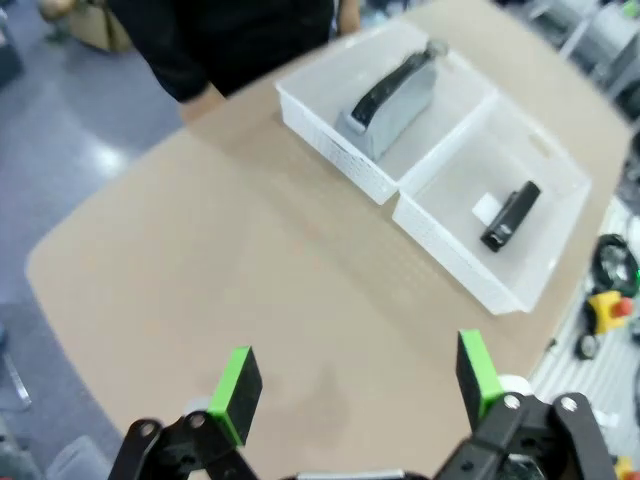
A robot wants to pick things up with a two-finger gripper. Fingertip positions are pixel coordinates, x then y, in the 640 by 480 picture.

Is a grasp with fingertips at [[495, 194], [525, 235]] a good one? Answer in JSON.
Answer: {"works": true}

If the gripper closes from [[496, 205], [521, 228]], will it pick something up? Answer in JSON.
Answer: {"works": true}

